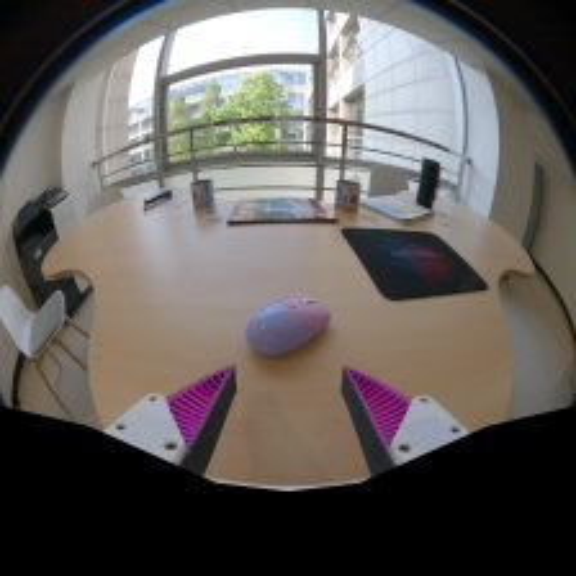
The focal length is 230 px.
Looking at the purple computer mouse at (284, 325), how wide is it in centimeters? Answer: Approx. 5.5 cm.
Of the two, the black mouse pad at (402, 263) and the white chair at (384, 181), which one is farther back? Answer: The white chair.
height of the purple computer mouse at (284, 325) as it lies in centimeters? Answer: Approx. 3.8 cm.
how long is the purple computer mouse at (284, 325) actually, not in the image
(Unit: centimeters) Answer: Approx. 8.4 cm.
